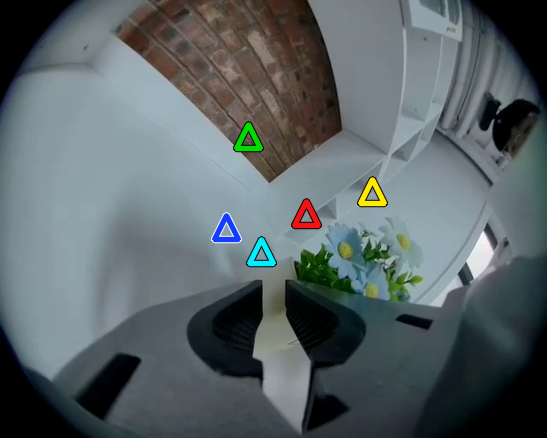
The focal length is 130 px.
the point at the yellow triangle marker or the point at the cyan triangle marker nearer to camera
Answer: the point at the cyan triangle marker
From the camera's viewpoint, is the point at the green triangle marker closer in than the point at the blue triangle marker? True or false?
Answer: false
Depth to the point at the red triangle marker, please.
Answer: ~43.0 centimeters
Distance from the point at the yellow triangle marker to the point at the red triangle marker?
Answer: ~43.6 centimeters
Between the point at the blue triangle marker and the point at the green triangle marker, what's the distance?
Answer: ~38.0 centimeters
